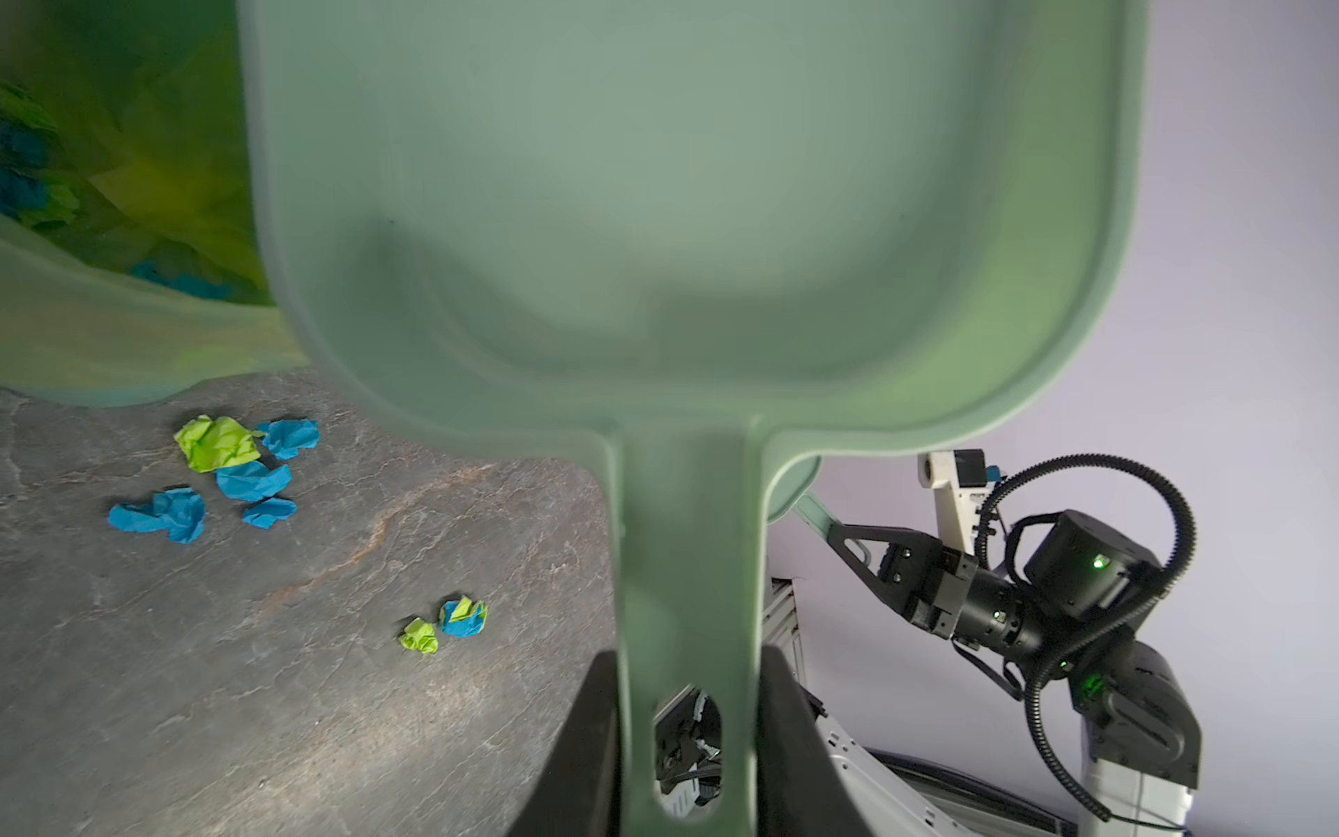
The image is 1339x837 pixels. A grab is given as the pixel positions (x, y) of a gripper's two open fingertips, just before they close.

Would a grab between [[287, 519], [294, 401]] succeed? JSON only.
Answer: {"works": true}

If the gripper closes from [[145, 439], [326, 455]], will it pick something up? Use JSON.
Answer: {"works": true}

